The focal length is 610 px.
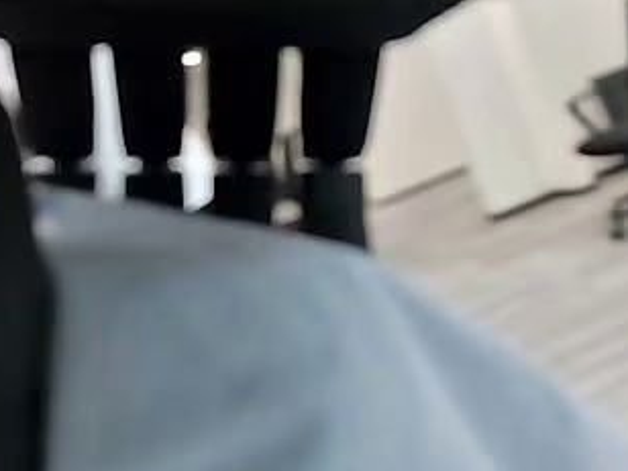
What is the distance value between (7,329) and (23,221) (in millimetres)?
12

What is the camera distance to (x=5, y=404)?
0.215ft

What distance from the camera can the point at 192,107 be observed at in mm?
114

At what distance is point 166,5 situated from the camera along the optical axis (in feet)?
0.24

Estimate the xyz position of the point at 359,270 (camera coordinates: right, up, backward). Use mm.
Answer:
(7, -5, -102)

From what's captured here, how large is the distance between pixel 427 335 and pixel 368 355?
1.6 centimetres

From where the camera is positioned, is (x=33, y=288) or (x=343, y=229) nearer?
(x=33, y=288)

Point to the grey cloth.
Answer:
(396, 469)

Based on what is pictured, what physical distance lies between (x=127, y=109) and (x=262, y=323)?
47 mm

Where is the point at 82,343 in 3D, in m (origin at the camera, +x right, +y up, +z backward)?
(-0.030, -0.014, -0.079)

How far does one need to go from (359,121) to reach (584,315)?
1817mm

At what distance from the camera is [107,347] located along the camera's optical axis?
0.260 ft

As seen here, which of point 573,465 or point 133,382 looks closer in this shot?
point 133,382

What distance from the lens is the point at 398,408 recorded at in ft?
0.29

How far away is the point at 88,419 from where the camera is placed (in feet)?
0.25

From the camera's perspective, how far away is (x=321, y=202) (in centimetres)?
12.0

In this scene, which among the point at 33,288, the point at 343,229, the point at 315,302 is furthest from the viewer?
the point at 343,229

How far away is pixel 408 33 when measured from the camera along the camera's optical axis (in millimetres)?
94
